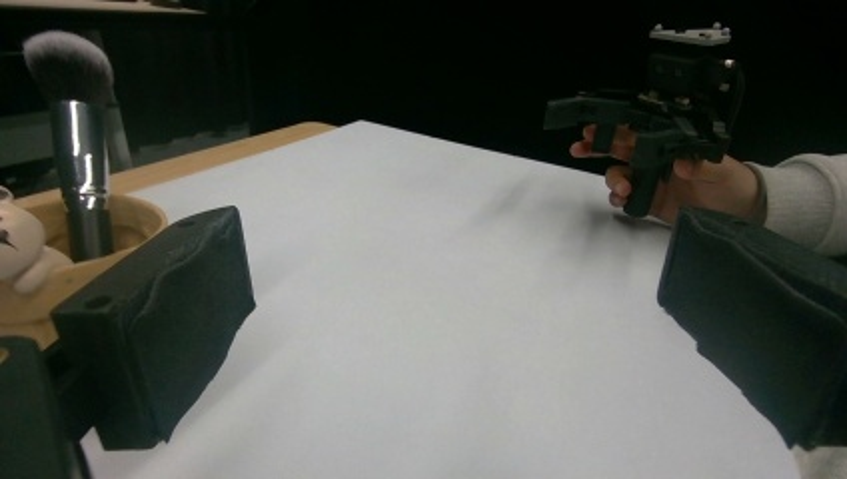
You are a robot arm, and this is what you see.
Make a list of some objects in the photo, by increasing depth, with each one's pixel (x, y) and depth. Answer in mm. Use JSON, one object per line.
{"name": "white ceramic figurine", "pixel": [26, 260], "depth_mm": 150}
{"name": "makeup brush", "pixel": [74, 76], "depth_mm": 203}
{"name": "wooden bowl", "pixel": [134, 220], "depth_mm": 217}

